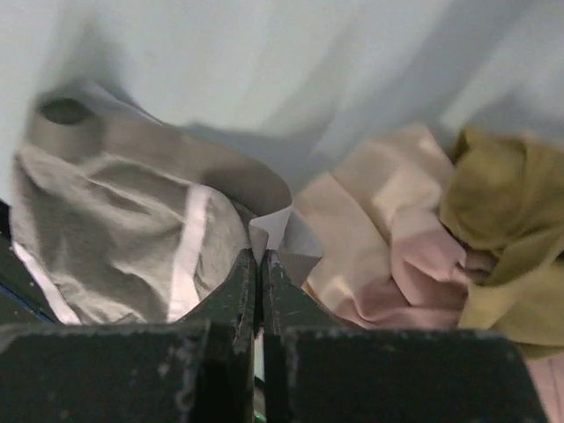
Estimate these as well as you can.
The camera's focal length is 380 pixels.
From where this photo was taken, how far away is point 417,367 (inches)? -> 1.3 in.
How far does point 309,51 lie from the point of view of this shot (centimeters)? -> 22.4 cm.
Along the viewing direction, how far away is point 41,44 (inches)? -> 10.3 in.
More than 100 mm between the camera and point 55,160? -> Yes.
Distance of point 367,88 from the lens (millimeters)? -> 224 mm.
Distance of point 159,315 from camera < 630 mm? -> Yes.
